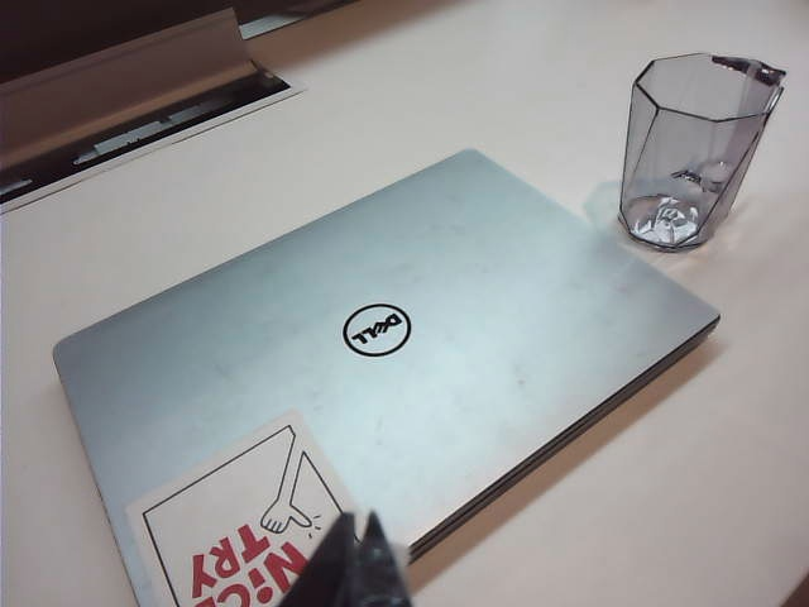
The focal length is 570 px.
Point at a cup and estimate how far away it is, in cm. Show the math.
Pixel: (689, 152)
Opposite edges: (629, 120), (745, 171)
Apparent size = √((745 − 629)² + (171 − 120)²) = 127 px
True size ≈ 7.4 cm
Distance = focal length × true size ÷ apparent size = 570 × 7.4 ÷ 127 = 33.2 cm
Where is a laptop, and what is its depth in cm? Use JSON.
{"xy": [381, 343], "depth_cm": 32.8}
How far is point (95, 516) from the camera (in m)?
0.29
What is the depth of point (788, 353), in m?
0.33
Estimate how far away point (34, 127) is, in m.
0.55
